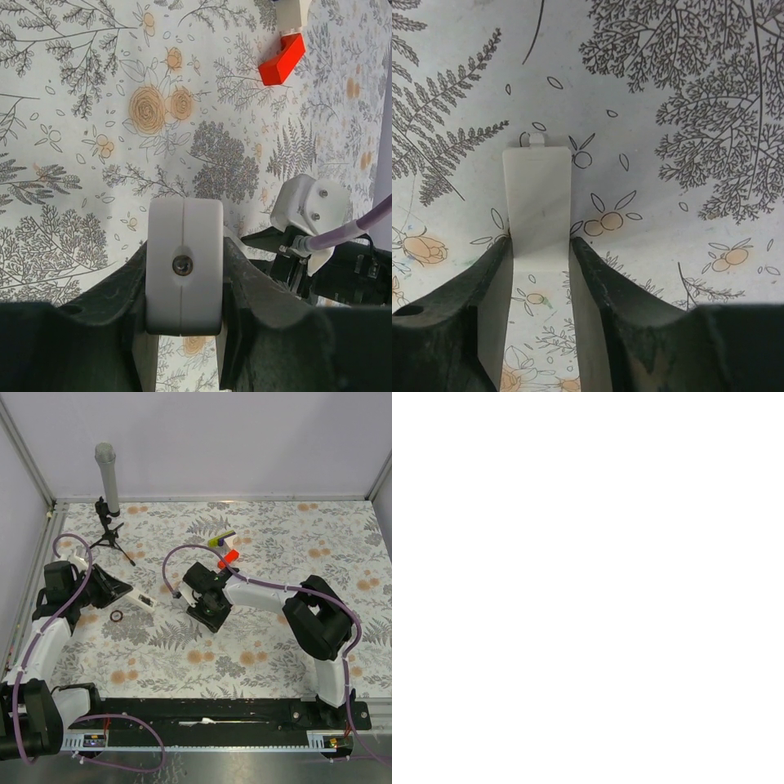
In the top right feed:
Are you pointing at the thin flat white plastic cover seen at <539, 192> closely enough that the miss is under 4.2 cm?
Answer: Yes.
